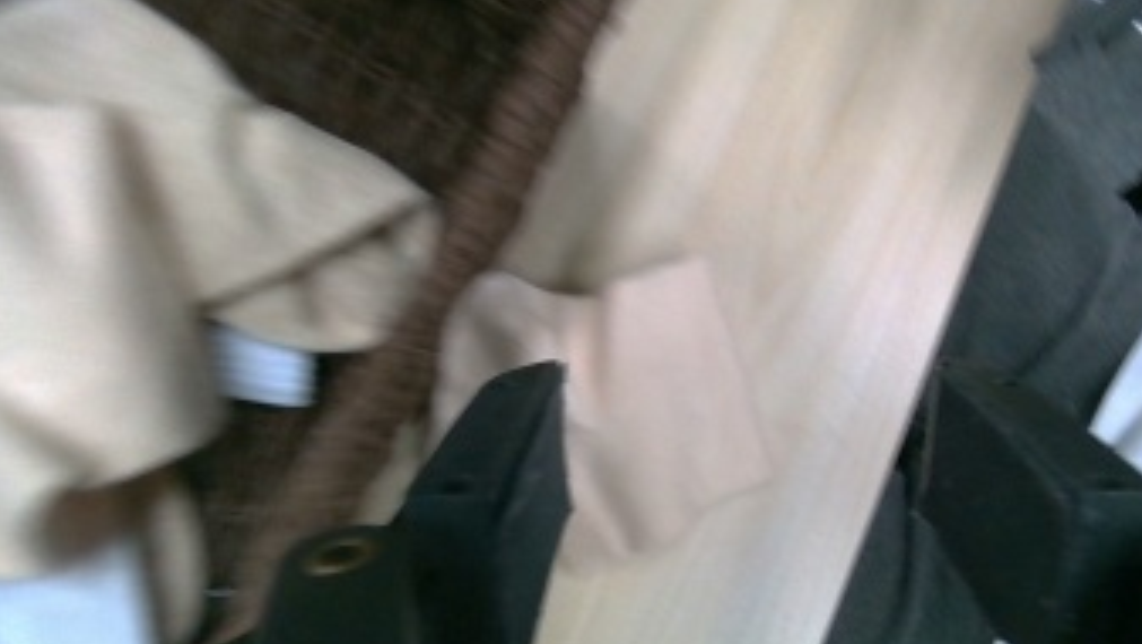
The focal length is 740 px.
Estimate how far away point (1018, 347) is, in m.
0.370
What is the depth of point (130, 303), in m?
0.163
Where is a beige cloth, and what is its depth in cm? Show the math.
Location: (659, 428)
Edge pixels: (559, 296), (636, 553)
Size in the image = sqrt((636 - 559)^2 + (553 - 296)^2) = 268 px
Real size ≈ 8.7 cm
Distance = focal length * real size / size in the image = 740 * 8.7 / 268 = 24.0 cm
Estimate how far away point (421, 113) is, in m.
0.221
